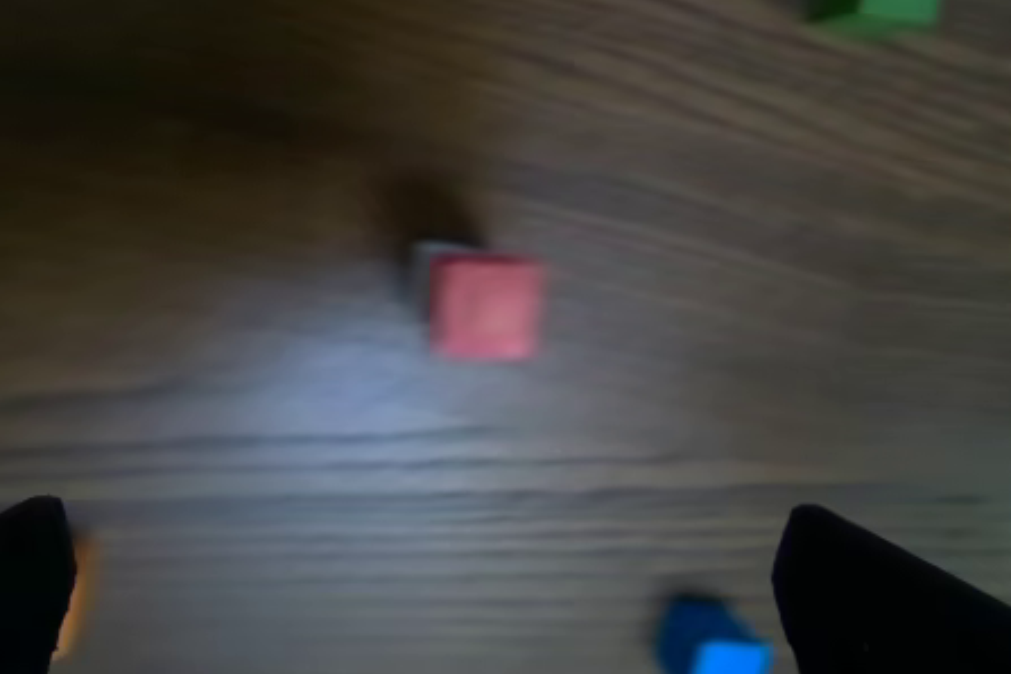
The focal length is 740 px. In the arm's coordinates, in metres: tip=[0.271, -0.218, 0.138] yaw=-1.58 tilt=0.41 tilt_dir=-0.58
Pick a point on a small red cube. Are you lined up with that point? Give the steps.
Small red cube: pixel (485, 306)
Where the gripper would land: (340, 329)
Offset right in the picture ≈ 0.033 m
Offset up in the picture ≈ 0.016 m
Picture right, in the arm's axes = (cos(yaw), sin(yaw)) = (cos(-1.58), sin(-1.58)) = (-0.009, -1.000)
Picture up, in the arm's axes = (-sin(yaw), cos(yaw)) = (1.000, -0.009)
Move = offset right × picture right + offset up × picture up = 0.033 × (-0.009, -1.000) + 0.016 × (1.000, -0.009) = (0.016, -0.033) m
Goal = tip + move = (0.271, -0.218) + (0.016, -0.033) = (0.287, -0.251) m
Distance to move = √(0.016² + (-0.033)²) = 0.037 m
Lined up (within 0.02 m)? 0.037 ≥ 0.02, so no
